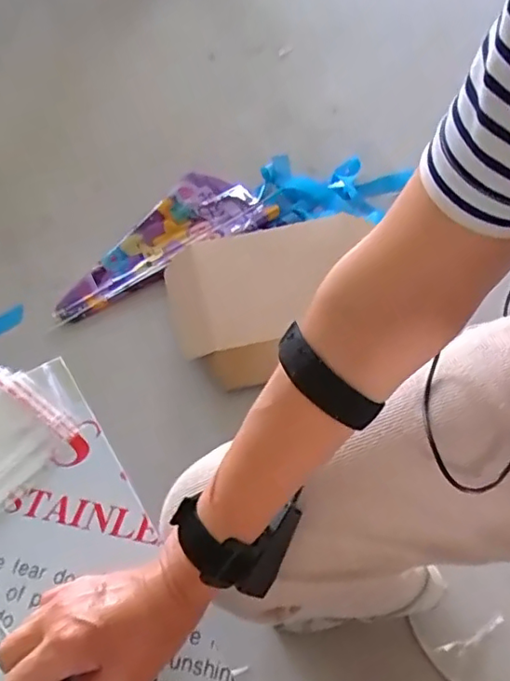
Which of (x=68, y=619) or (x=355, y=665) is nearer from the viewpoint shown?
(x=68, y=619)

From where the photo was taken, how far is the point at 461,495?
41.6 centimetres

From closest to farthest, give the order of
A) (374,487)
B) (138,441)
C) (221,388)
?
(374,487), (221,388), (138,441)

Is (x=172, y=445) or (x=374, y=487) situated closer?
(x=374, y=487)

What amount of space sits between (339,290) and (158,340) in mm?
970

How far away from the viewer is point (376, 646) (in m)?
0.840

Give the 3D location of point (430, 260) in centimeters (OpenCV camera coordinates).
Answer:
(8.9, -4.0, 30.2)

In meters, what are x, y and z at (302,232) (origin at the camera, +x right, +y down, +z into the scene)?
(0.093, -0.208, 1.157)

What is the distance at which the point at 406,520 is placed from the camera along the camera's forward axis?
0.422 metres

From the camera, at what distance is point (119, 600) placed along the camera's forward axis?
1.230ft

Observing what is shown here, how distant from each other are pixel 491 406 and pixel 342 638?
1.857 ft

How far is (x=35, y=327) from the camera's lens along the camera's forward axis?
1.163 m

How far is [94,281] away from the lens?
3.716ft

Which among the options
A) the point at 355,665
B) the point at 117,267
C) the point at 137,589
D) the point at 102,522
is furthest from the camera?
the point at 117,267

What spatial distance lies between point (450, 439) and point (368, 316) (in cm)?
15.7

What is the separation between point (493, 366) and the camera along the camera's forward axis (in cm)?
44.5

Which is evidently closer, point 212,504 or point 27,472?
point 212,504

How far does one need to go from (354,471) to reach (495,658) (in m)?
0.545

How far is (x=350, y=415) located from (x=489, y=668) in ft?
2.072

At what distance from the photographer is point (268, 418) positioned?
35.7 centimetres

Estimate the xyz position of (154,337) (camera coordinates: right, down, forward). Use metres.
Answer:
(-0.213, -0.005, 1.252)

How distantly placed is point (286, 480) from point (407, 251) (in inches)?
6.16

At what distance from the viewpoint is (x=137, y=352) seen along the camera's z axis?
1250mm
